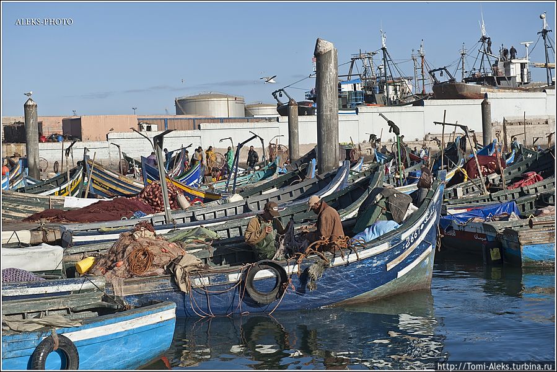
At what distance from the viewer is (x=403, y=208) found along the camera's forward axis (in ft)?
40.8

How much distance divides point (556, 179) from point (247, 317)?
5447 mm

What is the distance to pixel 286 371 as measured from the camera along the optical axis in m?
8.72

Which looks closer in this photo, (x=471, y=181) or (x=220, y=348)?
(x=220, y=348)

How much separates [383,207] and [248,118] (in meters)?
33.3

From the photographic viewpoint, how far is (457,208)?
17.2 m

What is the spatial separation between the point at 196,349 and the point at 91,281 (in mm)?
1905

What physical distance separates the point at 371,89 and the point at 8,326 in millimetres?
49747

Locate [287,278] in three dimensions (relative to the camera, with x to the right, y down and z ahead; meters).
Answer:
(0.16, 1.56, 11.03)

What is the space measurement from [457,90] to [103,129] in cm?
2742

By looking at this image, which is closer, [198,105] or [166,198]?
[166,198]

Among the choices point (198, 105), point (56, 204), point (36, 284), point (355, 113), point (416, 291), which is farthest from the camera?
point (198, 105)

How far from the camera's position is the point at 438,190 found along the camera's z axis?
12.6 m

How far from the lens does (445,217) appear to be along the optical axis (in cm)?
1655

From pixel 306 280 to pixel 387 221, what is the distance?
211 centimetres

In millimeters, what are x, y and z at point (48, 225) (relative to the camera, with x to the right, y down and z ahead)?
(-4943, 857, 14008)

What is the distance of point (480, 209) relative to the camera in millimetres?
16969

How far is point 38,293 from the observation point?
9.30 metres

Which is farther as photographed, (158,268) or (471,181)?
(471,181)

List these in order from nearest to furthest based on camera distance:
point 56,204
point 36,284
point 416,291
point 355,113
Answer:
1. point 36,284
2. point 416,291
3. point 56,204
4. point 355,113

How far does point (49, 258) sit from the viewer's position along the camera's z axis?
11453mm

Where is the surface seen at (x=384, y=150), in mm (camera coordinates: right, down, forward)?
(5551, -1834, 34219)

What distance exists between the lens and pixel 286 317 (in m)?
11.1
